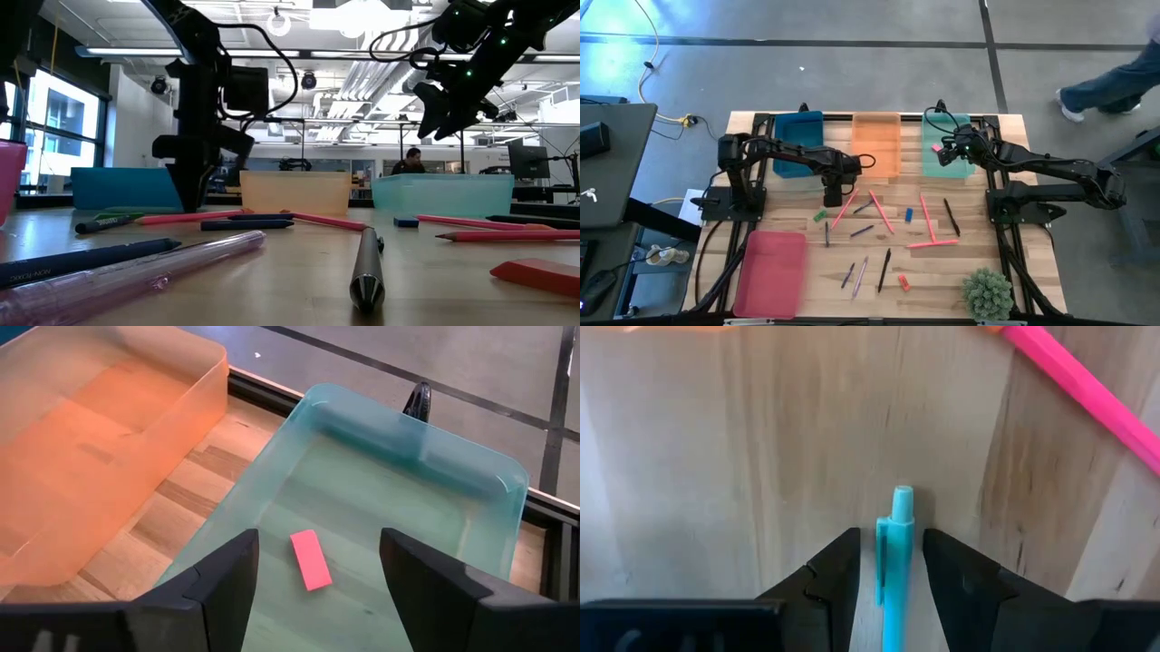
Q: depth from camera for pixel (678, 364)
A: About 3.5 inches from the camera.
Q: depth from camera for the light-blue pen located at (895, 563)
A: About 4.0 inches.
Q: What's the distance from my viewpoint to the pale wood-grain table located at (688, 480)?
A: Depth: 4.0 inches.
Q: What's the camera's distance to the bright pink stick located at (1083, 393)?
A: Depth: 3.2 inches.
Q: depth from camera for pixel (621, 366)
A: 3.5 inches or so.
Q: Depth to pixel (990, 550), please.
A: Around 4.1 inches.
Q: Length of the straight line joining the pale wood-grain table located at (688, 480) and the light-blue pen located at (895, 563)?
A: approx 3.1 inches
